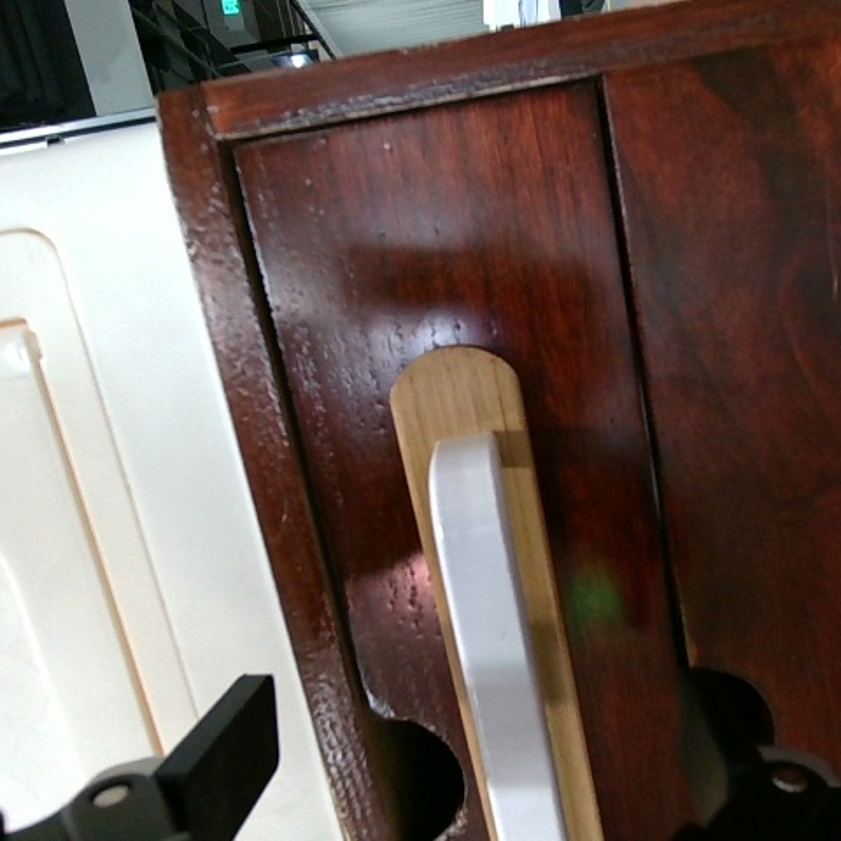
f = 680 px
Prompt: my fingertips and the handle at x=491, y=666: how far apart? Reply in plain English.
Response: About 0.029 m.

